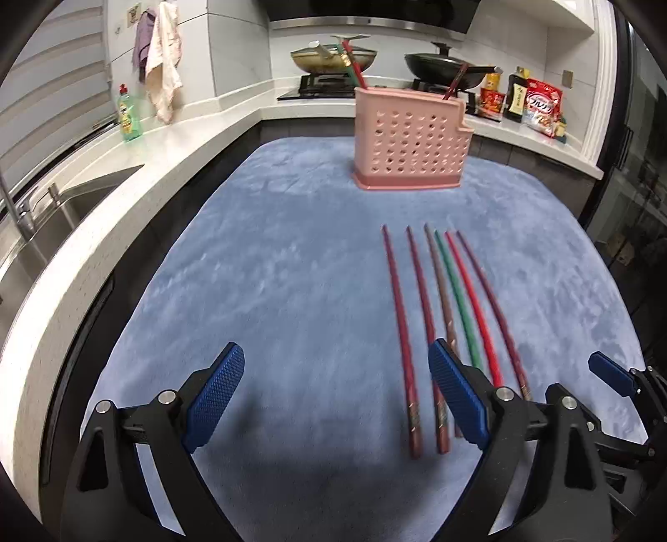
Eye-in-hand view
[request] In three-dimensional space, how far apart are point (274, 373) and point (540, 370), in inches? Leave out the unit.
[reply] 9.3
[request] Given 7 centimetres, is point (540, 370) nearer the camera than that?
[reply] nope
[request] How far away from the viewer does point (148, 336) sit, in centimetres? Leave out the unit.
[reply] 19.1
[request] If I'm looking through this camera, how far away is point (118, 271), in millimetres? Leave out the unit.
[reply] 236
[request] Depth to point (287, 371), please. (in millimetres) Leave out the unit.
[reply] 179
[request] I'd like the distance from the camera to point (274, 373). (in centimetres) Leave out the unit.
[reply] 17.8
